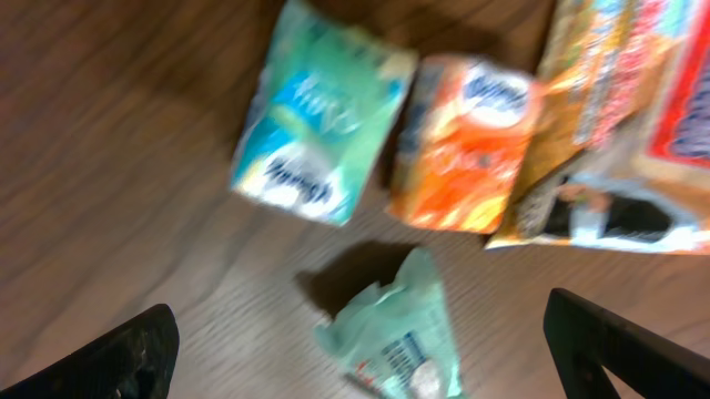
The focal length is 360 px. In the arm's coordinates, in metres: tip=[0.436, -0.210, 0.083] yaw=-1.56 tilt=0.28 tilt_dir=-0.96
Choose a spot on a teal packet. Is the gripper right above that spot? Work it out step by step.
Teal packet: pixel (336, 75)
Going straight down, the gripper lands at: (311, 222)
Error right in the picture ≈ 0.007 m
Error up in the picture ≈ 0.067 m
Picture right, in the arm's axes = (cos(yaw), sin(yaw)) = (cos(-1.56), sin(-1.56)) = (0.011, -1.000)
Picture up, in the arm's axes = (-sin(yaw), cos(yaw)) = (1.000, 0.011)
Move = error right · picture right + error up · picture up = 0.007 · (0.011, -1.000) + 0.067 · (1.000, 0.011) = (0.067, -0.006) m
Goal = tip + move = (0.436, -0.210) + (0.067, -0.006) = (0.503, -0.216) m
Length of the move = √(0.067² + (-0.006)²) = 0.067 m
Lined up (within 0.02 m)? 0.067 ≥ 0.02, so no
